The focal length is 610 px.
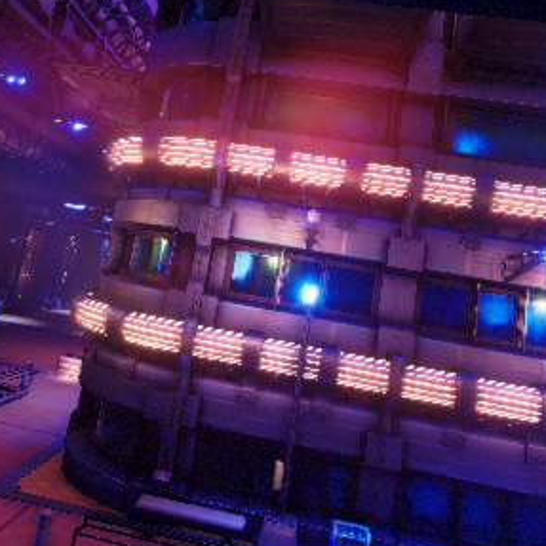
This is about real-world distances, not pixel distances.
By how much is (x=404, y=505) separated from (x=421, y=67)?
36.4 feet

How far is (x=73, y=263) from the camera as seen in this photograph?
6325 centimetres

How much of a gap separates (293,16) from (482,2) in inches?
535

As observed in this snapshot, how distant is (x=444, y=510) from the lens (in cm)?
1673

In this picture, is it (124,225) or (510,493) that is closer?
(510,493)

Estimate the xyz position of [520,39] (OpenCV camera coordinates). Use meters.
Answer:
(5.90, -5.63, 14.05)

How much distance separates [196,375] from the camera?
53.8 feet

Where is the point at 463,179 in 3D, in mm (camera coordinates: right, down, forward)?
(4694, -2437, 15282)

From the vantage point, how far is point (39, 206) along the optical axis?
4599cm

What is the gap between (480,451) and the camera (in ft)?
52.5

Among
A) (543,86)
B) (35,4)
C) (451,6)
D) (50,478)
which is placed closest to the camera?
(451,6)

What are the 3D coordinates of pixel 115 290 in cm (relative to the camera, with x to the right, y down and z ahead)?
(-446, 34, 1732)

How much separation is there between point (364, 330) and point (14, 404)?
14.8 m

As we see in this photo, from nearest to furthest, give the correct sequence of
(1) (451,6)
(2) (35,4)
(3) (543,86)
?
(1) (451,6) < (3) (543,86) < (2) (35,4)

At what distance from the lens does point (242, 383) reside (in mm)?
16270

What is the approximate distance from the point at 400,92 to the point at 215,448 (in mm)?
10610

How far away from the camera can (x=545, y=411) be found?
15.0 m

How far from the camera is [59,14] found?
79.4 feet

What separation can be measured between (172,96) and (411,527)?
517 inches

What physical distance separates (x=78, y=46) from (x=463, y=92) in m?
17.9

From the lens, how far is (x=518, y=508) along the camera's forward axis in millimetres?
16664

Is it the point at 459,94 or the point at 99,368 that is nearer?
the point at 459,94

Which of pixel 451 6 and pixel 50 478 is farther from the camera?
pixel 50 478
